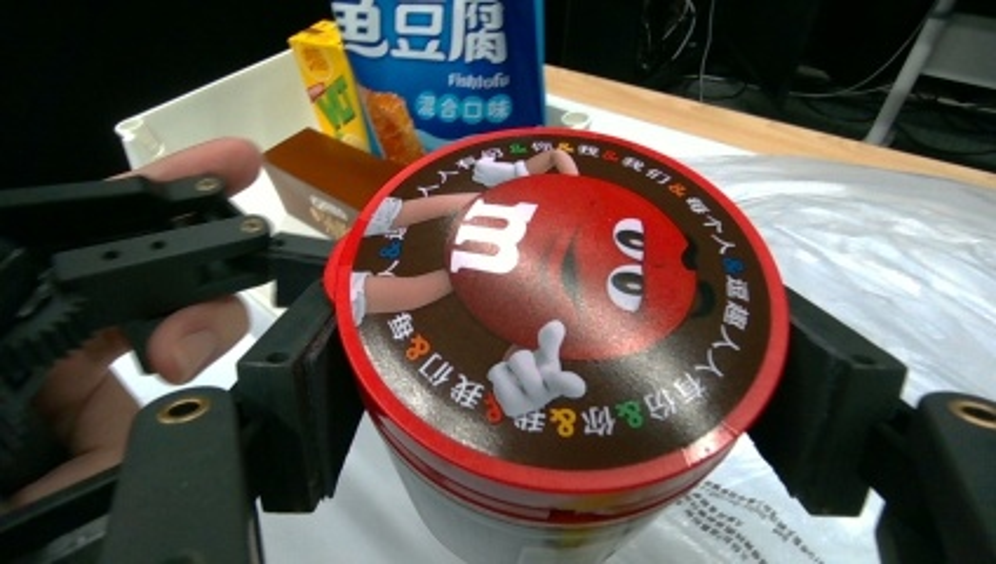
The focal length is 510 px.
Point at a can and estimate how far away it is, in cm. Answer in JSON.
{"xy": [553, 309], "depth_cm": 7.4}
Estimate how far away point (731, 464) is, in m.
0.24
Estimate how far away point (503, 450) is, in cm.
6.3
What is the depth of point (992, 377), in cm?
23.2
